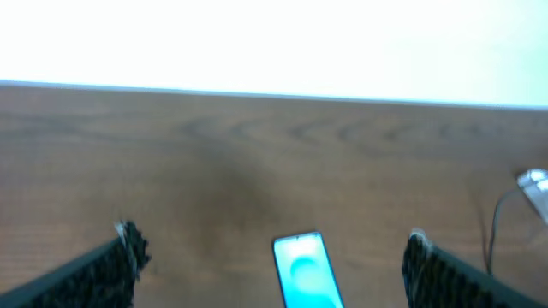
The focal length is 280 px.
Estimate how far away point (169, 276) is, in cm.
34.7
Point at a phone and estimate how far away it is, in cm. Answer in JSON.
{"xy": [305, 272], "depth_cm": 36.9}
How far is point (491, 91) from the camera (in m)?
0.656
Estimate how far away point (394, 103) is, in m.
0.629
